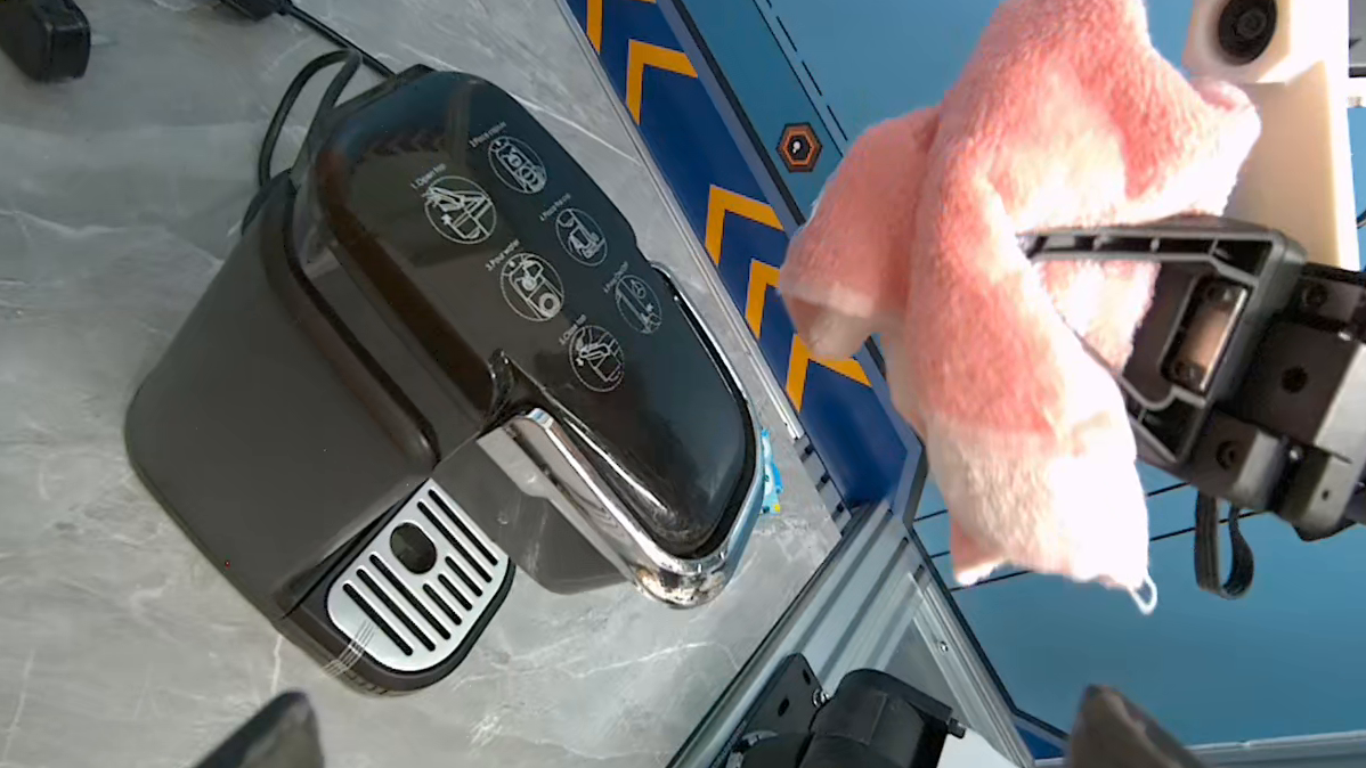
[request] If the black plug at (37,26) and the black coffee machine at (440,397) were each laid flat in a case, which would need the longer case, the black coffee machine at (440,397) or the black plug at (37,26)?
[reply] the black coffee machine
[request] When sorting by increasing size, is it an error if the black coffee machine at (440,397) comes later than the black plug at (37,26)?
[reply] no
[request] The pink cloth at (1071,135) sits toward which compass direction, east or west, if this photo was taken with the camera level and looking north?
[reply] east
[request] A crop window starts centred on the image; to bring it closer to the black plug at (37,26), should it slide left or right?
[reply] left
[request] Starting from the centre of the picture, which direction leads away from the black coffee machine at (440,397), left or right?
[reply] right
